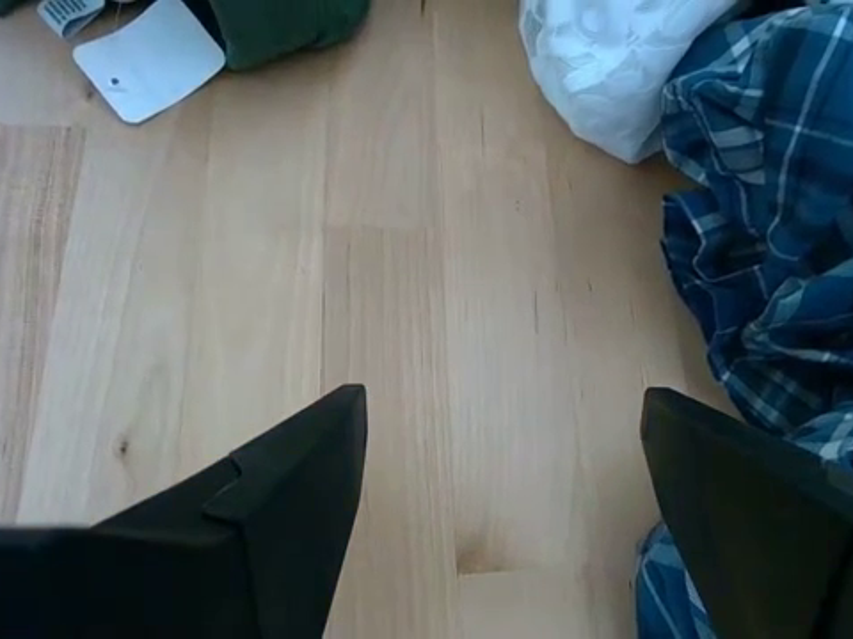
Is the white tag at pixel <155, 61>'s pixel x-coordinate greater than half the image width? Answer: No
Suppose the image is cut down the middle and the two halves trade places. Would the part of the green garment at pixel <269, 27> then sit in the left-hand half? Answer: No
